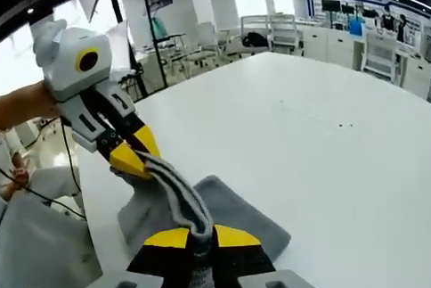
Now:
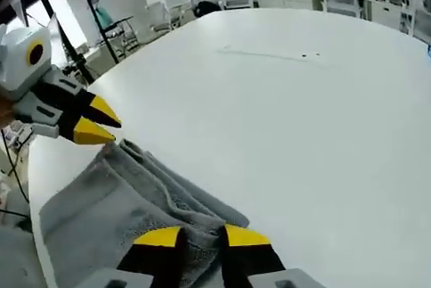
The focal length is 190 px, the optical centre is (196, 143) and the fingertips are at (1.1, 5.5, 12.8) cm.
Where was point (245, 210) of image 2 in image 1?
[287, 230]
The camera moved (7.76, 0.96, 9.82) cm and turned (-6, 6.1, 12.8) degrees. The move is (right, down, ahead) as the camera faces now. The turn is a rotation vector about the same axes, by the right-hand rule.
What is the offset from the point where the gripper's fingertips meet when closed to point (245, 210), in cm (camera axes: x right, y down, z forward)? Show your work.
Same point in image 1: (287, 230)
Lens distortion: too large to triangulate
Estimated depth ≈ 16.4 cm
Right of the camera ≈ 4.5 cm
Down from the camera ≈ 6.2 cm
From the fingertips = (right, down, depth) − fingertips = (4.5, 6.2, 16.4) − (1.1, 5.5, 12.8) = (3.4, 0.7, 3.6) cm
Would closing now pinch that exact spot? no
